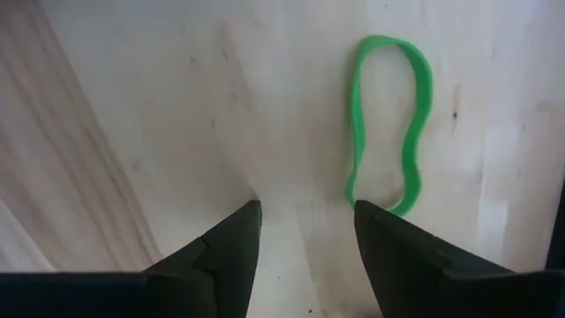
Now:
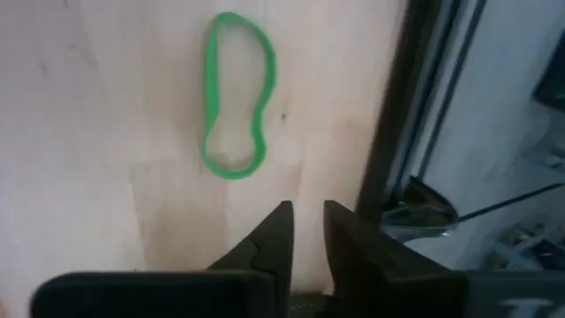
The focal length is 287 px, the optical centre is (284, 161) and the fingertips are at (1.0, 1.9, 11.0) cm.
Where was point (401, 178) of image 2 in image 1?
out of view
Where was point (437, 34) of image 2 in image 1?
out of view
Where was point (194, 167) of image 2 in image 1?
[345, 206]
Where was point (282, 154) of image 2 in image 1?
[457, 160]
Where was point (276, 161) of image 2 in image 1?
[449, 170]
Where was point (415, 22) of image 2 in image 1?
out of view
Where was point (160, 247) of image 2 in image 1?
[331, 286]
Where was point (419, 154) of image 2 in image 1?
out of view
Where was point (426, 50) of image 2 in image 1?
out of view
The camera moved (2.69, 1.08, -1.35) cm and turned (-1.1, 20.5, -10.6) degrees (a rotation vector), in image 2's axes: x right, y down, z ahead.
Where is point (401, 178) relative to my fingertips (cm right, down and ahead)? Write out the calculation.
Match in image 1: out of view, so can't triangulate
Estimated depth ≈ 18.0 cm
Right of the camera = (x - centre x) * depth / focal length = (401 - 284) * 18.0 / 287 = 7.3 cm
Down from the camera = (y - centre y) * depth / focal length = (178 - 161) * 18.0 / 287 = 1.1 cm
From the fingertips = (right, down, depth) - fingertips = (7.3, 1.1, 18.0) - (1.0, 1.9, 11.0) = (6.3, -0.8, 7.0) cm
Would the fingertips close on that exact spot? no
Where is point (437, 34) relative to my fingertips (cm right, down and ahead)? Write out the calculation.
Match in image 1: out of view, so can't triangulate
Estimated depth ≈ 14.3 cm
Right of the camera = (x - centre x) * depth / focal length = (437 - 284) * 14.3 / 287 = 7.6 cm
Down from the camera = (y - centre y) * depth / focal length = (34 - 161) * 14.3 / 287 = -6.3 cm
From the fingertips = (right, down, depth) - fingertips = (7.6, -6.3, 14.3) - (1.0, 1.9, 11.0) = (6.6, -8.2, 3.3) cm
Would the fingertips close on that exact spot? no
